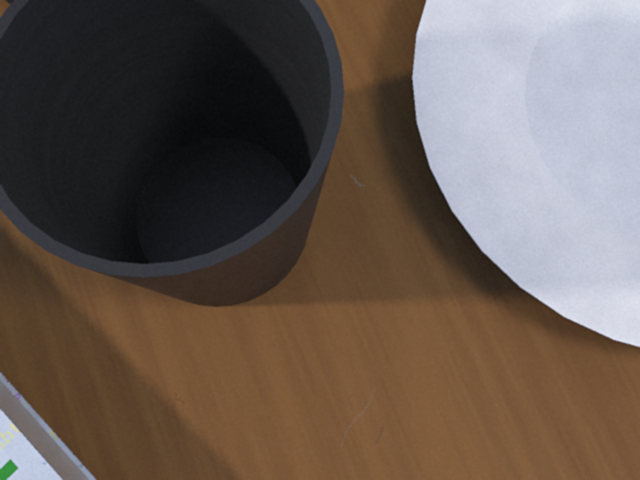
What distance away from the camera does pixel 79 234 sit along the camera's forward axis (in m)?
0.237

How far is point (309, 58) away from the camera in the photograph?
22.6 centimetres

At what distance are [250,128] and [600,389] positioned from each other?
0.141m

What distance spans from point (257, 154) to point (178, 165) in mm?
27

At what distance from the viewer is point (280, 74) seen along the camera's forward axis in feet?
0.829

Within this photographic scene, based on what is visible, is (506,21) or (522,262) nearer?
(522,262)

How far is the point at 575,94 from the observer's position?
0.305 m

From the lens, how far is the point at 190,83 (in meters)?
0.276

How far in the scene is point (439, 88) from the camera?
29.4 centimetres

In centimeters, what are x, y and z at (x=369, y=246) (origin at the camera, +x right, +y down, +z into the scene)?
(1.7, 0.2, 29.8)

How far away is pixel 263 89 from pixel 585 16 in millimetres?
124

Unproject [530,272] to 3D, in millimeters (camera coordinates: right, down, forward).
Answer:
(65, 10, 274)

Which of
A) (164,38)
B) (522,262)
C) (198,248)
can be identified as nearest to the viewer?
(164,38)

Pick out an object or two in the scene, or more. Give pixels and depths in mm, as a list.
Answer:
- cup [169,137]: 298 mm

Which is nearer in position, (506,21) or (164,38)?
(164,38)

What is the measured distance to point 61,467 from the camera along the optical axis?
26.5 cm

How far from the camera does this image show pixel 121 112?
271 millimetres

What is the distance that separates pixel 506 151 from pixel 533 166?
0.011 m
